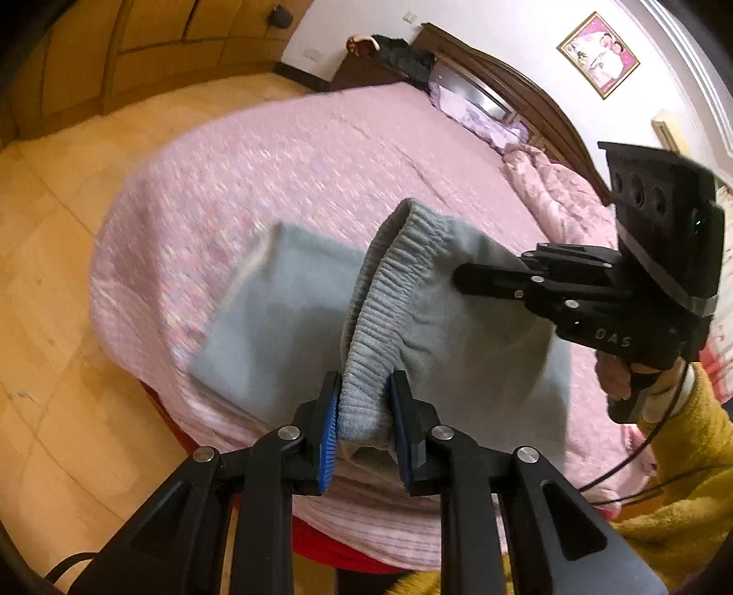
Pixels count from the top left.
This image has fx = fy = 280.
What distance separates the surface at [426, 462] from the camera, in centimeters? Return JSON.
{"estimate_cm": 7.1}

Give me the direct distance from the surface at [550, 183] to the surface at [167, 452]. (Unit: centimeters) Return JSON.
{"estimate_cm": 171.2}

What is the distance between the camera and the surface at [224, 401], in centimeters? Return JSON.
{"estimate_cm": 16.1}

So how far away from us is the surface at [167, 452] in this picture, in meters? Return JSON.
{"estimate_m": 0.390}

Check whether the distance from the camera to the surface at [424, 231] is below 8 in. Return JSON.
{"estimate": true}

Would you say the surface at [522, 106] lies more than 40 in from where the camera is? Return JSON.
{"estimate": true}

